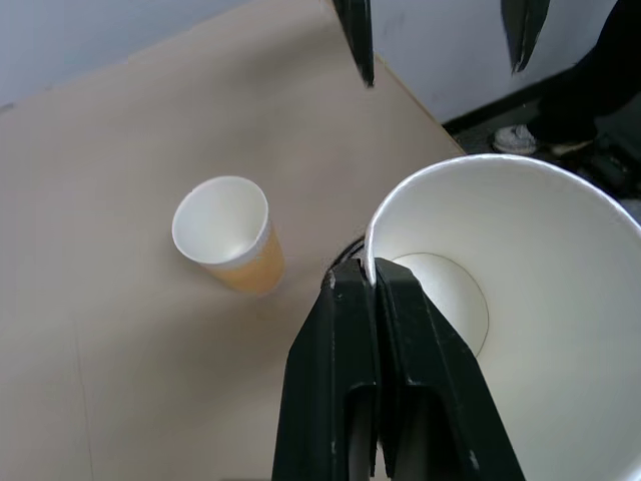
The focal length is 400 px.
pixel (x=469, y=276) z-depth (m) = 0.152
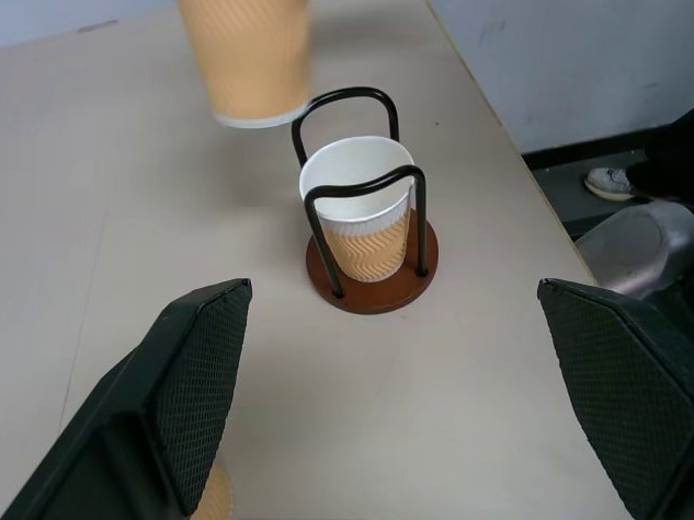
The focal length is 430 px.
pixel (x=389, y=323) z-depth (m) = 0.321
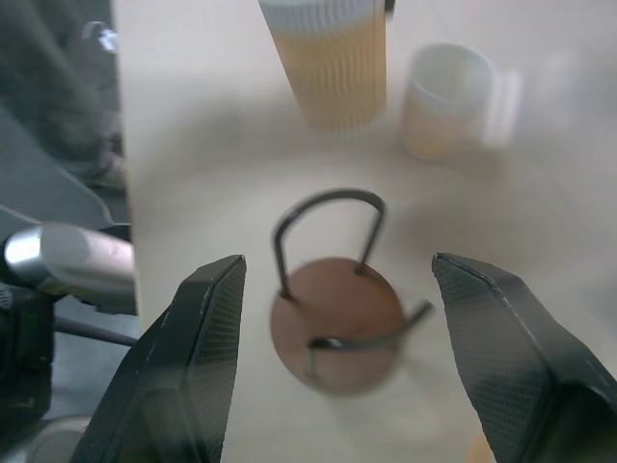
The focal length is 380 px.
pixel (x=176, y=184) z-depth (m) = 0.365
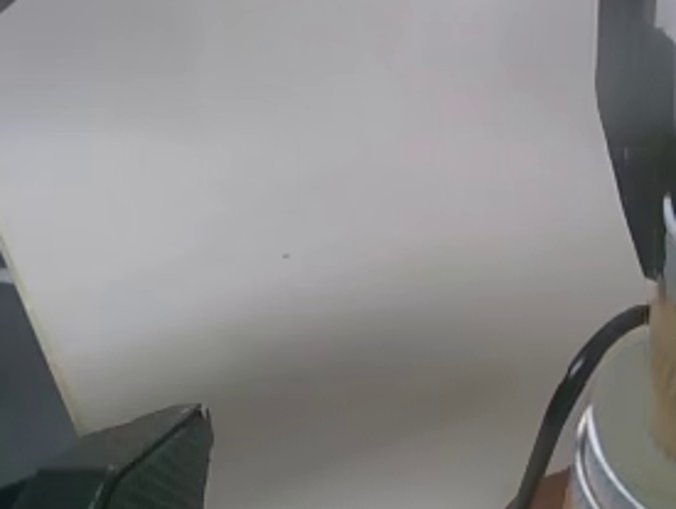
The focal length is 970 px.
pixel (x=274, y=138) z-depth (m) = 0.512
